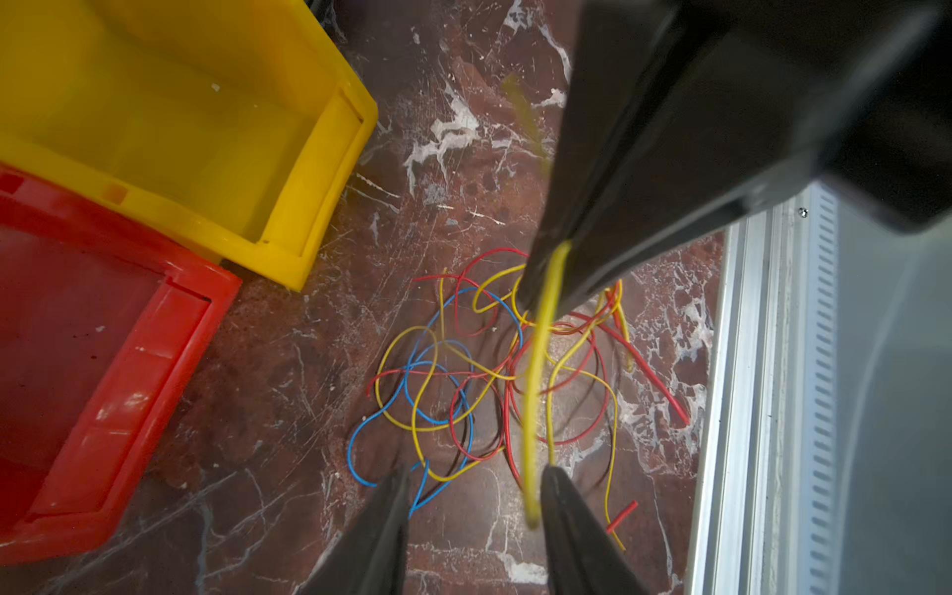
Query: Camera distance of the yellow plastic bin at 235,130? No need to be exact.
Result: Approximately 0.21 m
